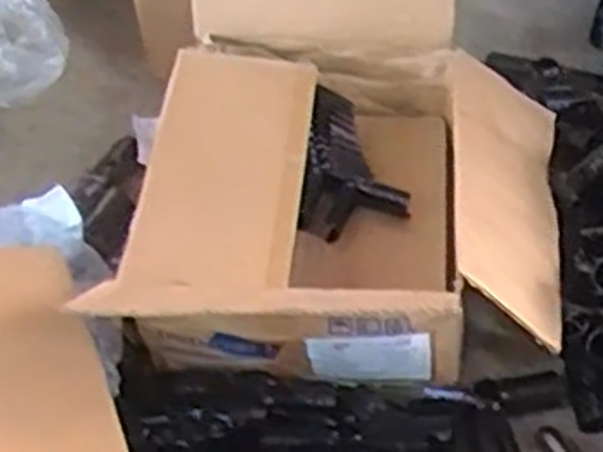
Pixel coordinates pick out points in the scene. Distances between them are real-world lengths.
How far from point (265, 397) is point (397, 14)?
1.309ft

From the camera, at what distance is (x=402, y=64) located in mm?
1065

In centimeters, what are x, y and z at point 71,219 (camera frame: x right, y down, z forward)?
(-21.2, -0.7, 96.2)

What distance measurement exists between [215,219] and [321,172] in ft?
0.512

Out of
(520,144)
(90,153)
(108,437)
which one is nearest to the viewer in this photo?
(108,437)

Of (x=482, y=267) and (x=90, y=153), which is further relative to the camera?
(x=90, y=153)

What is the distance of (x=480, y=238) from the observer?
32.95 inches

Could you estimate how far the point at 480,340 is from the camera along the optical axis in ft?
3.037

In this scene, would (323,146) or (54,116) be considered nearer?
(323,146)

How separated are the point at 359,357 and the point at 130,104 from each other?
50.9 cm

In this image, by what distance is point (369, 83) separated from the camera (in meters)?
1.092

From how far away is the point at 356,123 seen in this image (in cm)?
107.8

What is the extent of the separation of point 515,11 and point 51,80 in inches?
22.87

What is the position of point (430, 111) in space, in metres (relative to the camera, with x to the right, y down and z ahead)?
(0.134, -0.119, 1.064)

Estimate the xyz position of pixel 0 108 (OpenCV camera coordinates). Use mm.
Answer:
(-340, -134, 1173)

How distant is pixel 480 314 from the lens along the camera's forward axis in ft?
3.026

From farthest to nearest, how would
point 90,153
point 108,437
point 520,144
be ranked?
point 90,153 → point 520,144 → point 108,437

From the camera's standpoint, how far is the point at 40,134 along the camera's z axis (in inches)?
46.28

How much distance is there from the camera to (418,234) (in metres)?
0.968

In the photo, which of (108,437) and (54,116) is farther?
(54,116)

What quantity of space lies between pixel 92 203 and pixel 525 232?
1.457ft

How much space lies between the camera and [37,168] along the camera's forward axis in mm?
1169

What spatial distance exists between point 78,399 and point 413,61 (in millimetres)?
495
